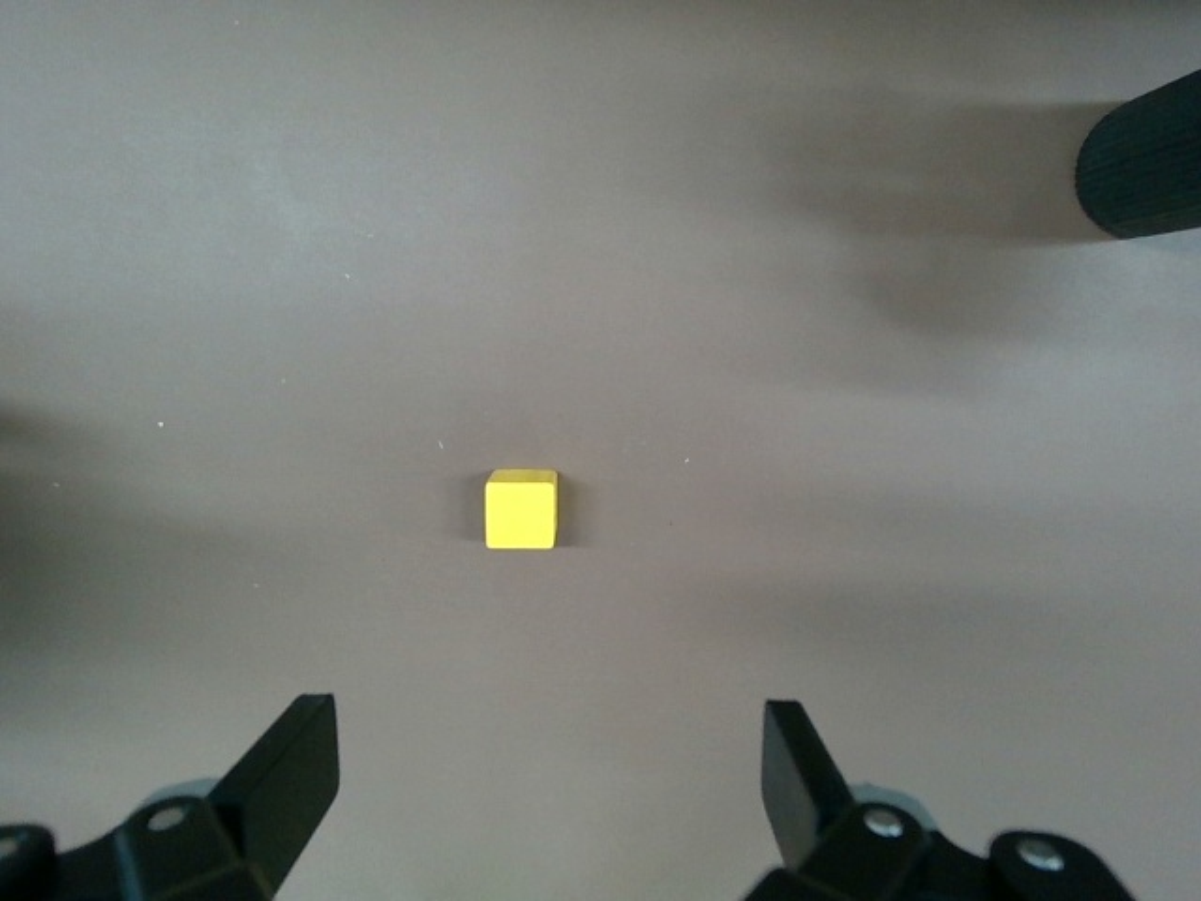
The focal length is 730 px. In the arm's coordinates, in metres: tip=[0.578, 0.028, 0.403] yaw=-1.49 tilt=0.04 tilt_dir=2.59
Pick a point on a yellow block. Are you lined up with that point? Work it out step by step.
Yellow block: at (524, 507)
Where the gripper would land: (598, 452)
Gap right in the image: about -0.052 m
Gap up in the image: about -0.033 m
Image right, in the arm's axes = (cos(yaw), sin(yaw)) = (cos(-1.49), sin(-1.49)) = (0.081, -0.997)
Image up, in the arm's axes = (-sin(yaw), cos(yaw)) = (0.997, 0.081)
Move = gap right * image right + gap up * image up = -0.052 * (0.081, -0.997) + (-0.033) * (0.997, 0.081) = (-0.037, 0.049) m
Target = tip + move = (0.578, 0.028) + (-0.037, 0.049) = (0.541, 0.077) m
Distance to move = sqrt((-0.037)^2 + 0.049^2) = 0.061 m
Lined up (within 0.02 m)? 0.061 >= 0.02, so no
